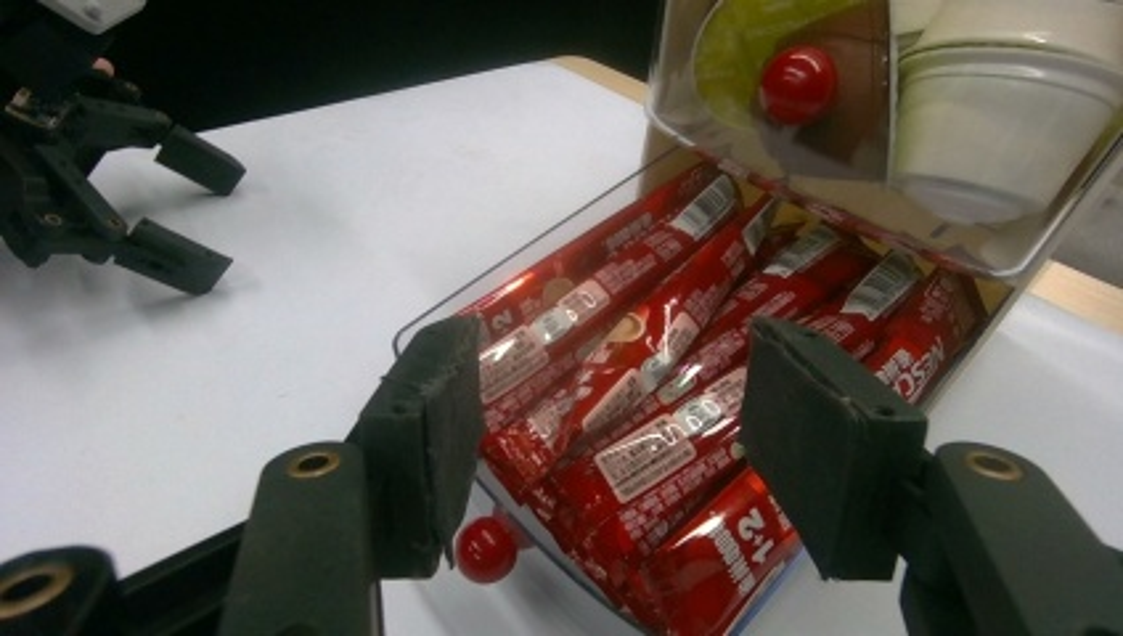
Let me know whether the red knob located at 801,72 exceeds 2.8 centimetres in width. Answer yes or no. No.
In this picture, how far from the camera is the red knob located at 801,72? Around 13.2 centimetres.
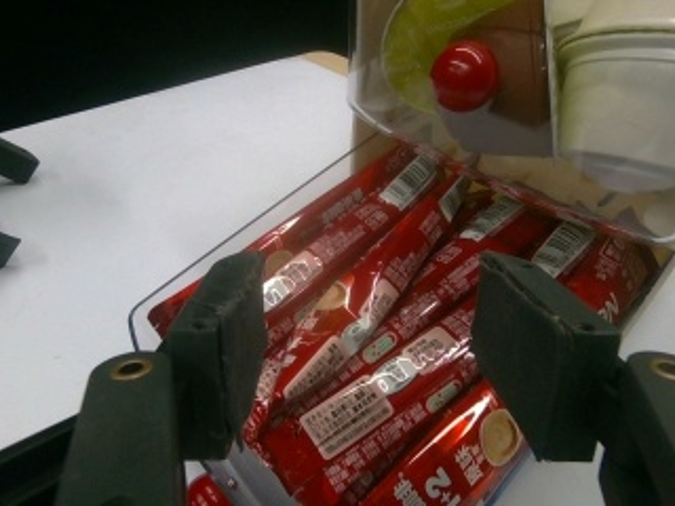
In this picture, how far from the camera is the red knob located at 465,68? Around 11.4 centimetres.
